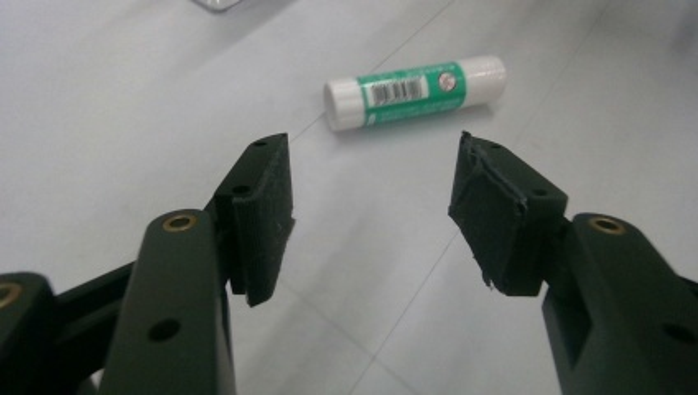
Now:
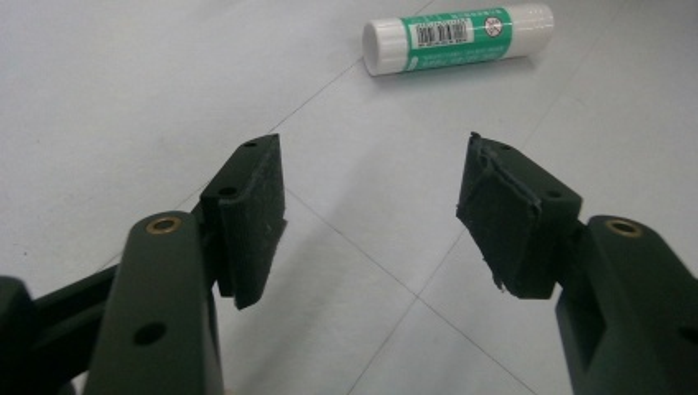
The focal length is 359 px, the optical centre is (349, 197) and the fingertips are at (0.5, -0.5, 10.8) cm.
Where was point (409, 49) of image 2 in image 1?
[366, 108]
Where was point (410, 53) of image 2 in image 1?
[367, 111]
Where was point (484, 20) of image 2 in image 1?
[438, 76]
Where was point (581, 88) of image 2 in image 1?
[539, 132]
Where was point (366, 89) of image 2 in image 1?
[328, 145]
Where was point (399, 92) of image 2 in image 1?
[360, 146]
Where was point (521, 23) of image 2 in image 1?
[474, 76]
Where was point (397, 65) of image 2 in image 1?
[356, 122]
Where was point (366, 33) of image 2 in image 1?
[325, 93]
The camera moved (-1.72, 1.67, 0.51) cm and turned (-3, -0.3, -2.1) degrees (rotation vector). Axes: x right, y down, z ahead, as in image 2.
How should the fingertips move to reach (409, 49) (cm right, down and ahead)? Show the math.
Match in image 1: (366, 108)
Lens distortion: small
Corrected for the turn = (366, 108) rotated by (3, 0.3, 2.1) degrees = (372, 88)
Parallax in y = 88 − 49 = 39 px
Pixels from centre = 88 − 197 = -109 px
Depth = (focal length × move down − pixels from centre × move ahead) / parallax = (359 × 1.67 − (-109) × 0.51) / 39 = (599.53 − (-55.59)) / 39 = 655.12 / 39 = 16.8 cm
Right of the camera = (x − centre x) × depth / focal length = (409 − 349) × 16.8 / 359 = 2.8 cm
Down from the camera = (y − centre y) × depth / focal length = (49 − 197) × 16.8 / 359 = -6.9 cm
From the fingertips = (right, down, depth) − fingertips = (2.8, -6.9, 16.8) − (0.5, -0.5, 10.8) = (2.3, -6.4, 6.0) cm
Is that point where the fingertips would close? no
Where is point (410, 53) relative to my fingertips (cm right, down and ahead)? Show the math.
Match in image 1: (367, 111)
Lens distortion: small
Corrected for the turn = (367, 111) rotated by (3, 0.3, 2.1) degrees = (373, 92)
Parallax in y = 92 − 53 = 39 px
Pixels from centre = 92 − 197 = -105 px
Depth = (focal length × move down − pixels from centre × move ahead) / parallax = (359 × 1.67 − (-105) × 0.51) / 39 = (599.53 − (-53.55)) / 39 = 653.08 / 39 = 16.7 cm
Right of the camera = (x − centre x) × depth / focal length = (410 − 349) × 16.7 / 359 = 2.8 cm
Down from the camera = (y − centre y) × depth / focal length = (53 − 197) × 16.7 / 359 = -6.7 cm
From the fingertips = (right, down, depth) − fingertips = (2.8, -6.7, 16.7) − (0.5, -0.5, 10.8) = (2.3, -6.2, 5.9) cm
Is that point where the fingertips would close? no
